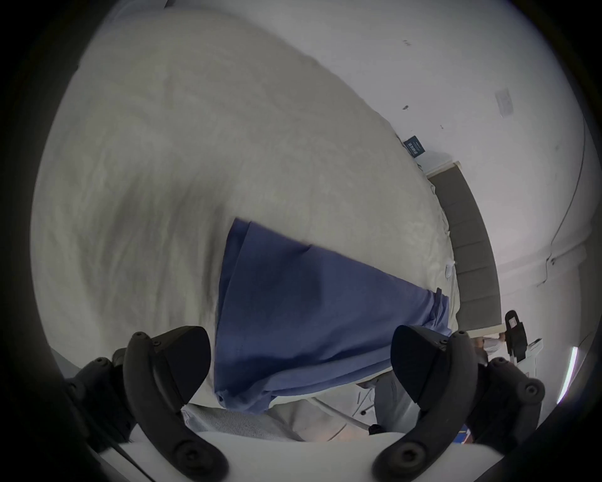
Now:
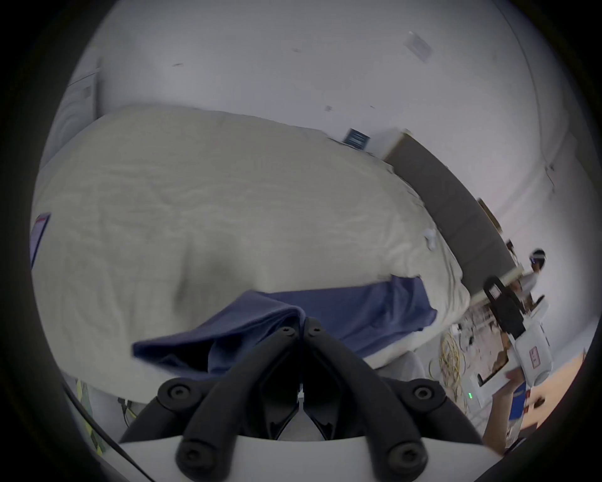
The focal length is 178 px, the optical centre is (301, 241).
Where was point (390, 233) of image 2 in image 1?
[432, 249]
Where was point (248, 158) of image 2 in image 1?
[350, 114]
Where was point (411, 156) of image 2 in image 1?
[454, 188]
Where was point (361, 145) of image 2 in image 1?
[415, 154]
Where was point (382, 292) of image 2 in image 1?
[432, 301]
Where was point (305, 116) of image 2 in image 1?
[383, 103]
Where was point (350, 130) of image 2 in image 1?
[413, 136]
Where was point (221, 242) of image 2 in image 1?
[343, 192]
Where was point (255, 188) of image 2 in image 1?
[362, 149]
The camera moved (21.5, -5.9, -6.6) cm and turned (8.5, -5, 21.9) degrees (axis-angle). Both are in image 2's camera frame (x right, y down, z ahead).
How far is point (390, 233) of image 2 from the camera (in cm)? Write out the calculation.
In image 1: (432, 249)
Lens distortion: too large to triangulate
Depth by eye ≈ 58.2 cm
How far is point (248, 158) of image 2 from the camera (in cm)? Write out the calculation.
In image 1: (350, 114)
Lens distortion: too large to triangulate
Depth by eye ≈ 51.8 cm
